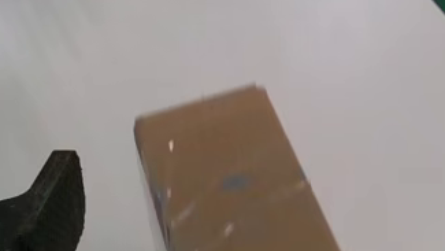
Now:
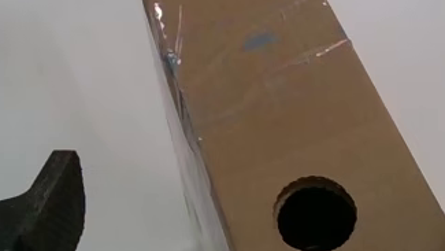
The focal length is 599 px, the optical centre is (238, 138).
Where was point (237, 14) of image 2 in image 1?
[218, 167]
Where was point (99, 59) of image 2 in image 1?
[81, 136]
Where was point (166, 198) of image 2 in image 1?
out of view
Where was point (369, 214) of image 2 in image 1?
out of view
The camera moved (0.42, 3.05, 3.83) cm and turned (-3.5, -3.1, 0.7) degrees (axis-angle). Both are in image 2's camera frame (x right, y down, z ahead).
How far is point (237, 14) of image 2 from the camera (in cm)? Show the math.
Match in image 1: (218, 167)
Lens distortion: small
Corrected for the turn = (218, 167) rotated by (3.5, 3.1, -0.7) degrees = (251, 130)
Parallax in y = 130 - 14 = 116 px
Pixels from centre = 130 - 138 = -8 px
Depth = (focal length · move down - pixels from centre · move ahead) / parallax = (599 · 3.05 - (-8) · 3.83) / 116 = (1826.95 - (-30.64)) / 116 = 1857.59 / 116 = 16.0 cm
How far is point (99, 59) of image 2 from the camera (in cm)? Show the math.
Match in image 1: (81, 136)
Lens distortion: small
Corrected for the turn = (81, 136) rotated by (3.5, 3.1, -0.7) degrees = (115, 101)
Parallax in y = 101 - 59 = 42 px
Pixels from centre = 101 - 138 = -37 px
Depth = (focal length · move down - pixels from centre · move ahead) / parallax = (599 · 3.05 - (-37) · 3.83) / 42 = (1826.95 - (-141.71)) / 42 = 1968.66 / 42 = 46.9 cm
